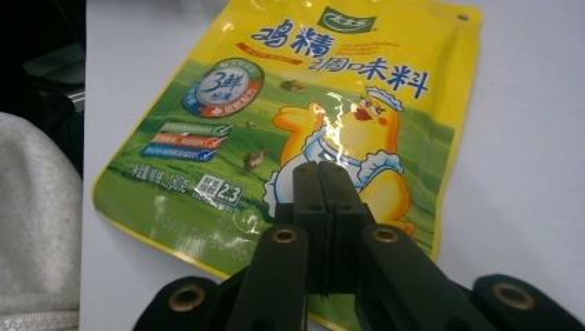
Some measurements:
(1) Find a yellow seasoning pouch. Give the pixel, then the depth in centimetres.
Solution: <311, 124>, 13 cm
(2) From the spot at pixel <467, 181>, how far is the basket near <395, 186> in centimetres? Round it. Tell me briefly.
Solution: I don't see any basket in this image.
